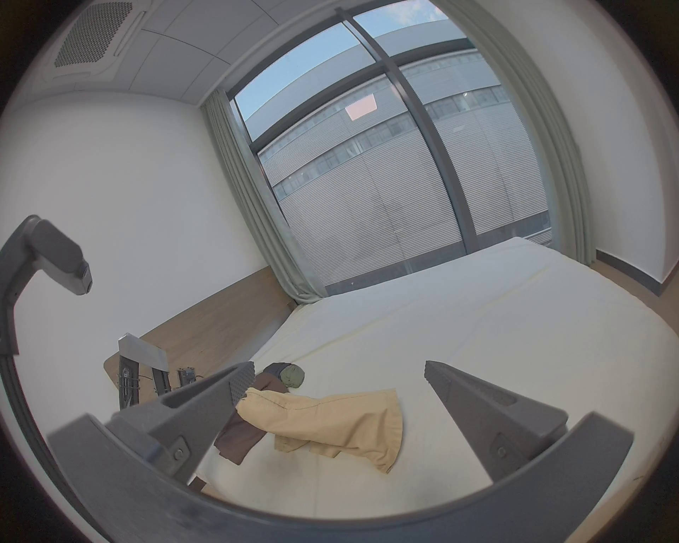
how much farther the surface at (247, 342) is than the surface at (209, 333) (cm): 20
the surface at (320, 362) range from camera (cm): 79
distance from the surface at (209, 333) to the surface at (247, 342) (cm): 28
the surface at (195, 332) camera depth (cm): 89
camera range to the surface at (342, 213) (cm): 147
viewer distance to the surface at (451, 303) (cm): 76
the surface at (382, 290) depth value (cm): 127
